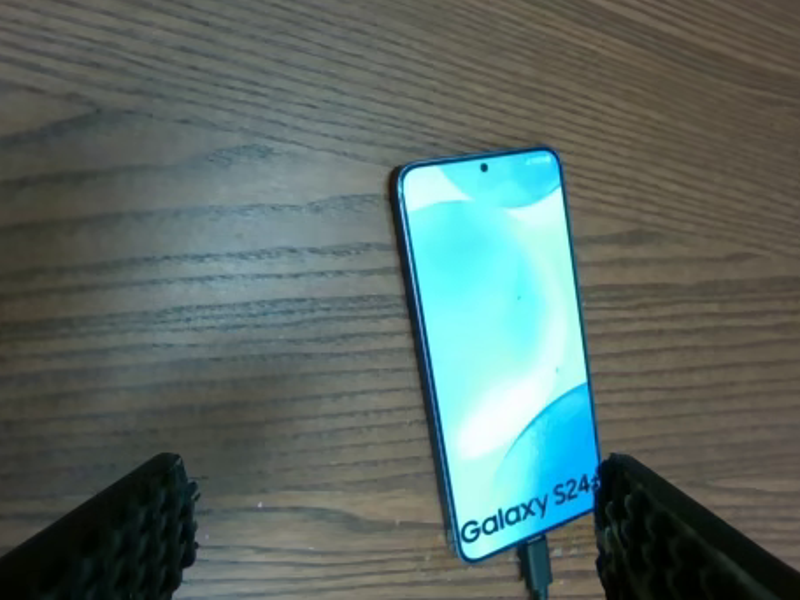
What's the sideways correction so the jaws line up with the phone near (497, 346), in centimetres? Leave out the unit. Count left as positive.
-4.8

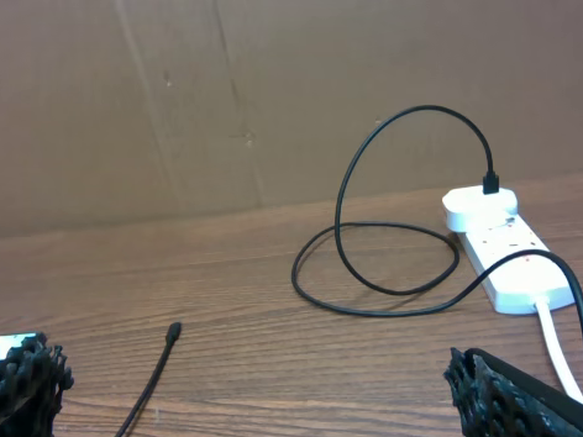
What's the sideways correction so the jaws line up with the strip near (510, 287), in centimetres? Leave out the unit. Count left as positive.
-20.5

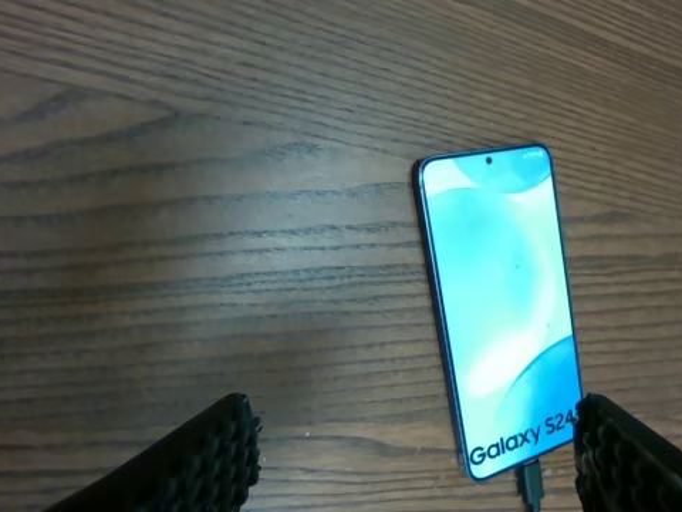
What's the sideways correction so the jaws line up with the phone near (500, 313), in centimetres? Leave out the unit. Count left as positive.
-4.9

